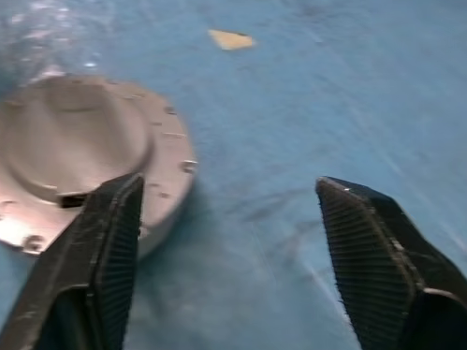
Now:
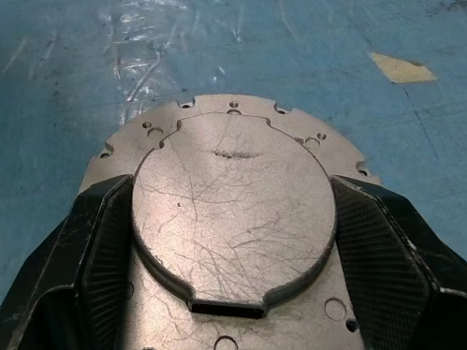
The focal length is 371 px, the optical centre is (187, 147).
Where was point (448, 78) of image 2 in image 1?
[262, 42]
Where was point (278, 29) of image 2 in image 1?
[141, 18]
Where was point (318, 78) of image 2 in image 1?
[170, 52]
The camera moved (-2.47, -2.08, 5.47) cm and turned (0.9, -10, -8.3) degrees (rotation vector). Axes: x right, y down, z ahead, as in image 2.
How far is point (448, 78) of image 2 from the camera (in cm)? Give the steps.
In image 1: (262, 42)
Lens distortion: small
With the camera's turn undone = (262, 42) rotated by (-0.9, 10, 8.3) degrees = (347, 60)
Shift in x = 347 - 448 = -101 px
Pixels from centre = 347 - 187 = 160 px
Depth = (focal length · move right - pixels from centre · move ahead) / shift = (371 · (-2.47) - 160 · 5.47) / (-101) = (-916.37 - 875.2) / (-101) = -1791.57 / (-101) = 17.7 cm
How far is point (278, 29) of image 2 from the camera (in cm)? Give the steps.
In image 1: (141, 18)
Lens distortion: small
With the camera's turn undone = (141, 18) rotated by (-0.9, 10, 8.3) degrees = (224, 24)
Shift in x = 224 - 278 = -54 px
Pixels from centre = 224 - 187 = 37 px
Depth = (focal length · move right - pixels from centre · move ahead) / shift = (371 · (-2.47) - 37 · 5.47) / (-54) = (-916.37 - 202.39) / (-54) = -1118.76 / (-54) = 20.7 cm
